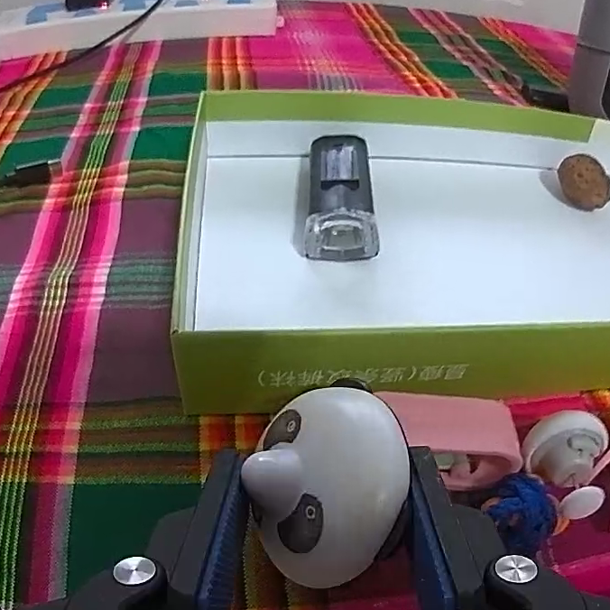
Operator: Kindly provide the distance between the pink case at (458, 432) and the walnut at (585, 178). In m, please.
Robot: 0.168 m
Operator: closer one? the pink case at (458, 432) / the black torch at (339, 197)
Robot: The pink case
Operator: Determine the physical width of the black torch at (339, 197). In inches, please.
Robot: 1.0 in
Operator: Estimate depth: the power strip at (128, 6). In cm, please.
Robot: 36.2 cm
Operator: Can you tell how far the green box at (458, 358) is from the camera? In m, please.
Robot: 0.150 m
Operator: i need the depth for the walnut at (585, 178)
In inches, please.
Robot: 9.4 in
